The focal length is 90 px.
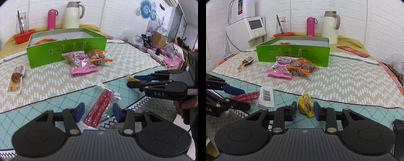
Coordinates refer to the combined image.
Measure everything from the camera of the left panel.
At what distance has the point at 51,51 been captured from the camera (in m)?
0.227

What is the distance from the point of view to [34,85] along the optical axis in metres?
0.175

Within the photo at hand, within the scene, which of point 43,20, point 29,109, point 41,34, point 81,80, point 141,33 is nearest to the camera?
point 29,109

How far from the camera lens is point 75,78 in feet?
0.722

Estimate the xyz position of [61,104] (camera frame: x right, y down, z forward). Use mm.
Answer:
(-76, 42, 158)

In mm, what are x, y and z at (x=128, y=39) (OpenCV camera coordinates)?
(303, -491, 939)

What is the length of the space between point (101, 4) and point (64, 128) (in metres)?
0.944

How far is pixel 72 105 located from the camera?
163 mm

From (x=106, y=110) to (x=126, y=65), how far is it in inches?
7.94

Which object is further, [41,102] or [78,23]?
[78,23]

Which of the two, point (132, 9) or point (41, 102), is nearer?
point (41, 102)

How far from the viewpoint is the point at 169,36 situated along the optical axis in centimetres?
165.7

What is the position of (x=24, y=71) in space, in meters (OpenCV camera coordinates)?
(-0.229, -0.033, 0.202)

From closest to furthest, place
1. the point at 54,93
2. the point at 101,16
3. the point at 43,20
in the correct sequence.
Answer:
the point at 54,93 < the point at 43,20 < the point at 101,16

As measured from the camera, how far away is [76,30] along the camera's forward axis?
16.33 inches

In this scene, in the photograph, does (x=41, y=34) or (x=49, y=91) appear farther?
(x=41, y=34)

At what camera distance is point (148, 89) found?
15.8cm

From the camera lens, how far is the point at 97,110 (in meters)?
0.140

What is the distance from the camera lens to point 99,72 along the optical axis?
10.10 inches

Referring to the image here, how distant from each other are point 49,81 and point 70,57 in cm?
8.7

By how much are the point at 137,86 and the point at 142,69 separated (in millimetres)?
151

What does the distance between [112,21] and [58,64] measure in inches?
33.43

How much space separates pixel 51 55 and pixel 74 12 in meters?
0.495
